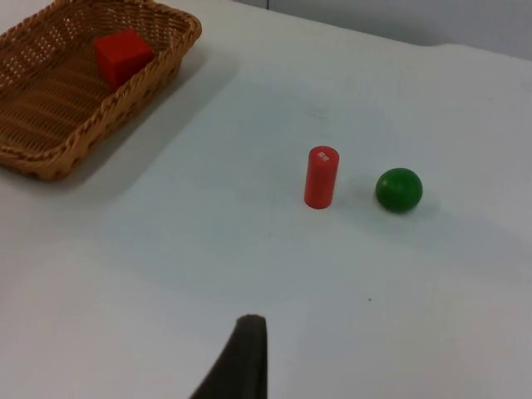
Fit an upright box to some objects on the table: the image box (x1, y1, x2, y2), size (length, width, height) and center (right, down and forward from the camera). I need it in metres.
red cylinder: [304, 146, 339, 209], [0.028, 0.027, 0.061], [0.052, -0.017, 0.495] m
green ball: [375, 168, 423, 213], [0.041, 0.033, 0.039], [0.128, -0.003, 0.499] m

